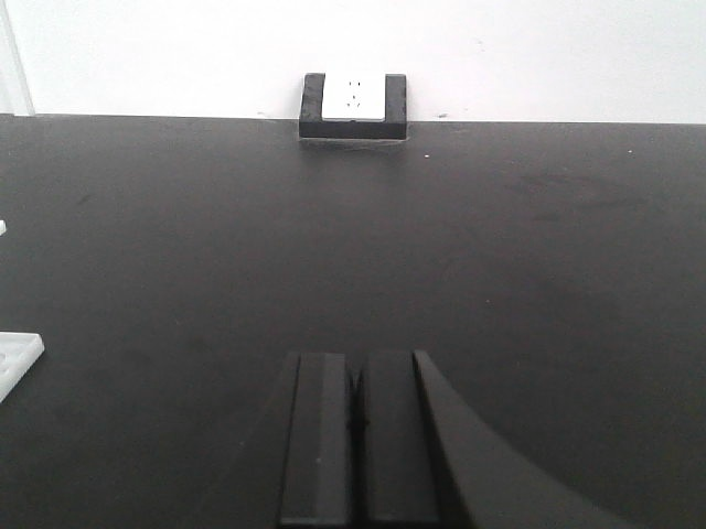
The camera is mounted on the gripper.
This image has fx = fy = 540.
Would you say the point at 387,212 is behind the point at 391,42, depth-wise, from the camera's view? True or false?

false

Okay, the point at 170,493 versus the point at 10,38: which one's closer to the camera?

the point at 170,493

Check whether the distance from the camera to the point at 225,101 exceeds 100 cm. True or false?

false

Range to the point at 350,136?

74.6 cm

Give me the direct distance from the point at 533,263 to the point at 387,212.

15.5 cm

How far does the point at 533,263 lie from the point of view of this shot?

46.0 cm

What's the straight distance from the point at 225,101 over to the point at 10,38?

31.5 cm

